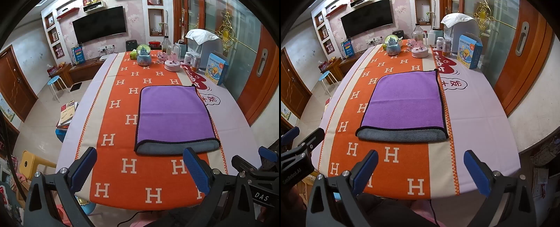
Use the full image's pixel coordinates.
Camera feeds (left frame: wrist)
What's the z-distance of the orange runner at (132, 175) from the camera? 28.1 cm
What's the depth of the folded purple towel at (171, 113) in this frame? 40.3 cm
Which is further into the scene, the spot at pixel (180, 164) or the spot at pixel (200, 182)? The spot at pixel (180, 164)
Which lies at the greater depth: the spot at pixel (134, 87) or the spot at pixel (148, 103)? The spot at pixel (134, 87)
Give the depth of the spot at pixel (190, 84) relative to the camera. 52.4 cm
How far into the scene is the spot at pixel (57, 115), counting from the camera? 153.1 cm
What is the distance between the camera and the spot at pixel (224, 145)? 29.7 cm
